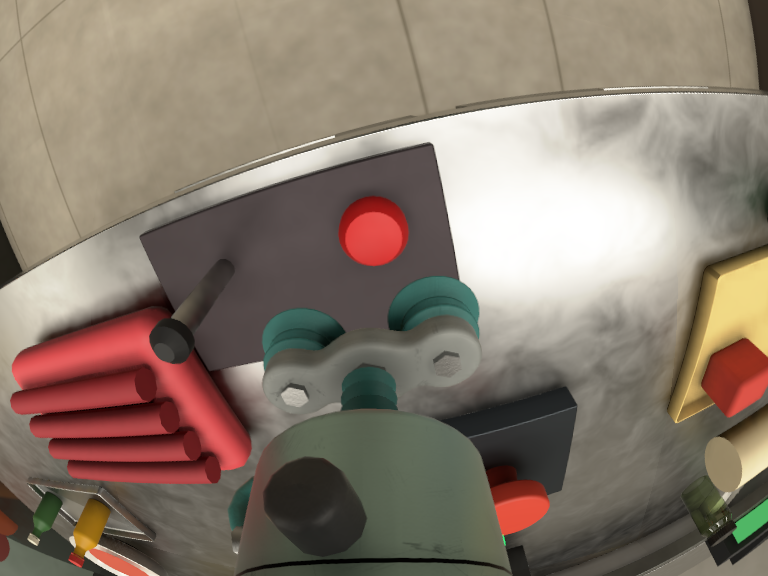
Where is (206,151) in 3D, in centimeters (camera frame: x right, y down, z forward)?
(-55.3, -42.5, 102.2)

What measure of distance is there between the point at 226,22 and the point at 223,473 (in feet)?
3.728

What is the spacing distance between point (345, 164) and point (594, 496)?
1.957 ft

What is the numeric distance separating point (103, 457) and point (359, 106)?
40.24 inches

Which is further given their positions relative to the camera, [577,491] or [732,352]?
[577,491]

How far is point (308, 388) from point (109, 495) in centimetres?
61.2

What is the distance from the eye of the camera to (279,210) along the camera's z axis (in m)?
0.233

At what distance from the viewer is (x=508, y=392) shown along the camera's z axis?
1.094 ft

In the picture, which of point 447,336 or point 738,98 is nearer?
point 447,336

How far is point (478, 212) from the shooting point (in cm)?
25.1

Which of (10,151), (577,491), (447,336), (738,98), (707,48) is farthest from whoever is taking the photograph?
(10,151)

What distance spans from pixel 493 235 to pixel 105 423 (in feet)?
1.155

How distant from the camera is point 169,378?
253 mm

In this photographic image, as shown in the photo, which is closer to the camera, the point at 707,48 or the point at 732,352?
the point at 732,352

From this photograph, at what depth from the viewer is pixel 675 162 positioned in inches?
9.15

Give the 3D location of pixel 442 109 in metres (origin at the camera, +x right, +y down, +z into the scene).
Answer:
(0.172, -0.524, 1.004)

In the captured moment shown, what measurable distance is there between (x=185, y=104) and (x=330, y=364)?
1.185 metres

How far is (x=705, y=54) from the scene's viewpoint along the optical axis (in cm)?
85.5

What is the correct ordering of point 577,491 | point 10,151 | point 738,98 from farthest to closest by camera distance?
point 10,151
point 577,491
point 738,98

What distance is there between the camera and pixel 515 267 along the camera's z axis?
0.893 feet

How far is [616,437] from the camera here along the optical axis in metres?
0.391

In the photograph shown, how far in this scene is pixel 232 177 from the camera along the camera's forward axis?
23.2 cm

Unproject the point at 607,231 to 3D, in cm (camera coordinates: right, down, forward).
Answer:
(17.9, -4.5, 26.0)
